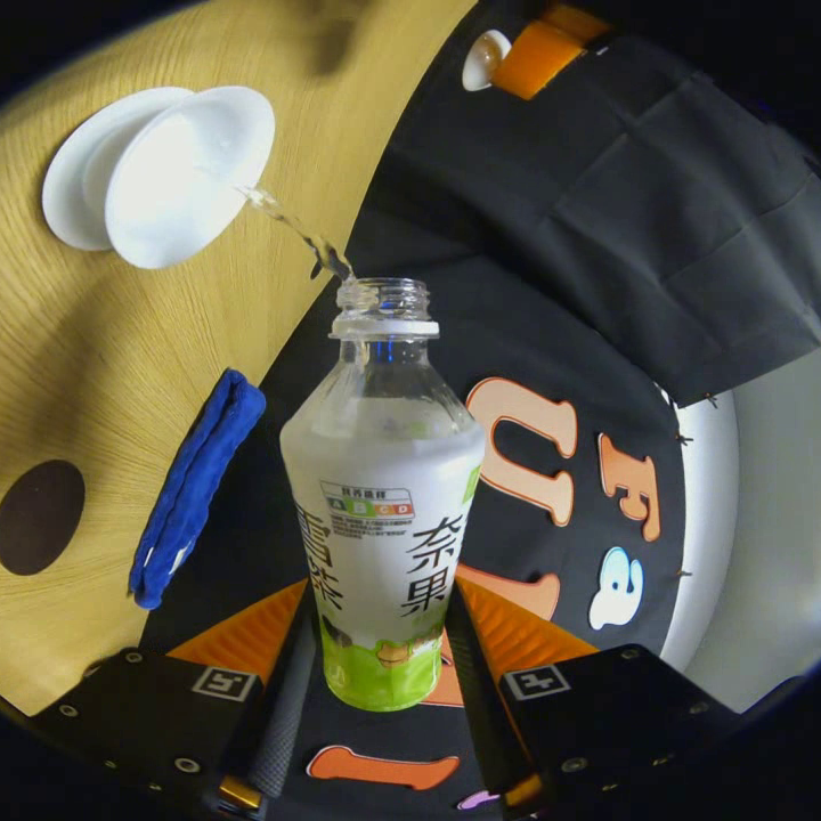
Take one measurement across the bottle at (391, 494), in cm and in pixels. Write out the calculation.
Real size ≈ 4.8 cm
Opposite edges: (287, 473), (468, 511)
Apparent size = √((468 − 287)² + (511 − 473)²) = 185 px
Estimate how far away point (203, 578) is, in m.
0.451
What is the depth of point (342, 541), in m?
0.088
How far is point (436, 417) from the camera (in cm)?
8.7
